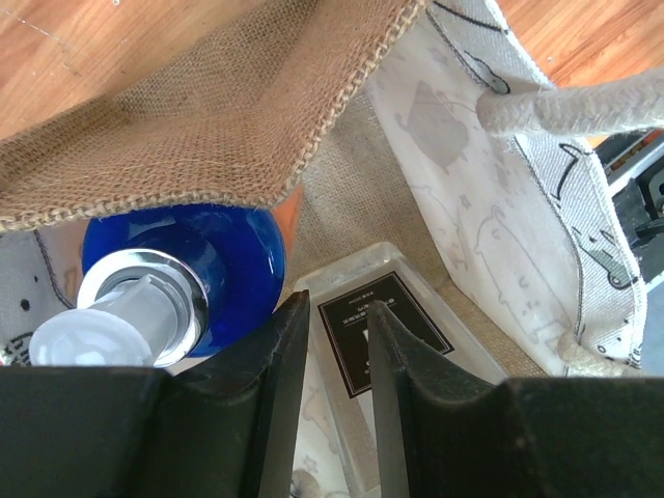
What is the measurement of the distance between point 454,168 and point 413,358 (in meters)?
0.13

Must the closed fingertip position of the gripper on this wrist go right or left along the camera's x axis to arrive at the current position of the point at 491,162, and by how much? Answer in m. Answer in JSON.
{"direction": "right", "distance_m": 0.060}

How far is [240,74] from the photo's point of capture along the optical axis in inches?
8.09

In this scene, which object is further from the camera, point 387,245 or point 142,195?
point 387,245

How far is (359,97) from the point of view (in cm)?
23.0

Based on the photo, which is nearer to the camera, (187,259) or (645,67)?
(187,259)

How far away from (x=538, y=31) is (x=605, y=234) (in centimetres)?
18.2

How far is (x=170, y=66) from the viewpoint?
0.667 ft

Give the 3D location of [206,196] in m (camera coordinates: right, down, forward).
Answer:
(-0.029, -0.012, 0.090)

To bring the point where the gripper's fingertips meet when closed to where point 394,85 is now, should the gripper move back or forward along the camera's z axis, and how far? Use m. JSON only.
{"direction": "forward", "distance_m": 0.041}

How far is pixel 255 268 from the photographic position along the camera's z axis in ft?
0.45

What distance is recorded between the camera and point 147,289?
0.11m

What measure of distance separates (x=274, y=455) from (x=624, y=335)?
12.6cm

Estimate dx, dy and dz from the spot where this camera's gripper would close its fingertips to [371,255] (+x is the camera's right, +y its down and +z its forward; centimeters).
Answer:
(2.3, -1.6, 11.7)

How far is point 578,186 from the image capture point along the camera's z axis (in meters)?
0.12

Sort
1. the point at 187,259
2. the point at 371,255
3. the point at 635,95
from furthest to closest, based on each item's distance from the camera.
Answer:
the point at 371,255
the point at 187,259
the point at 635,95

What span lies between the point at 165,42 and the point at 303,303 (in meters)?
0.16

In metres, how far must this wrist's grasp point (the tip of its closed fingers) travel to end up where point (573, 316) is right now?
0.10

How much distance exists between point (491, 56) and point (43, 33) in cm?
20.3

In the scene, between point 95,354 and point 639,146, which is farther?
point 639,146

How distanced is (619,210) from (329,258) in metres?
0.24

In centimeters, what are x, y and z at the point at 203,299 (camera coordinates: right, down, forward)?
(-3.9, 1.4, 11.7)

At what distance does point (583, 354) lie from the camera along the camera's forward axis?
154mm

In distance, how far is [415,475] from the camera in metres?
0.06

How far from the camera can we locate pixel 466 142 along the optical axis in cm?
16.6

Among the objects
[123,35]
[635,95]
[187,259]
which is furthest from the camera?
[123,35]

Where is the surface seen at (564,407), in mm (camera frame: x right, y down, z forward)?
(18, 12, 32)
